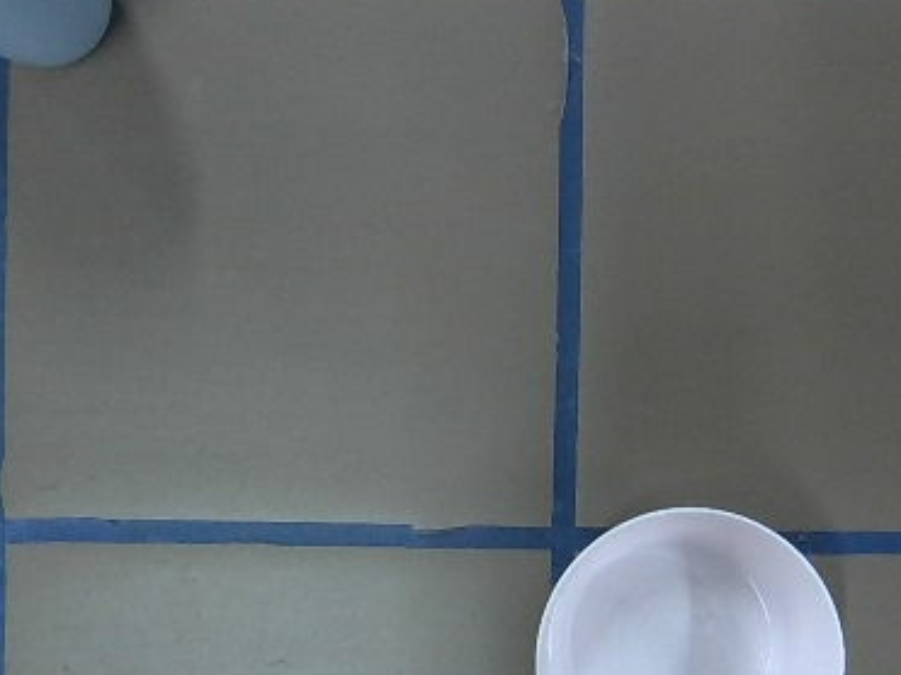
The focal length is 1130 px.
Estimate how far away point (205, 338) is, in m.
0.468
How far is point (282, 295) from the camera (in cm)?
46.8
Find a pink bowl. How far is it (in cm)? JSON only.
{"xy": [688, 661], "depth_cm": 47.0}
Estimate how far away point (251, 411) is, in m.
0.469
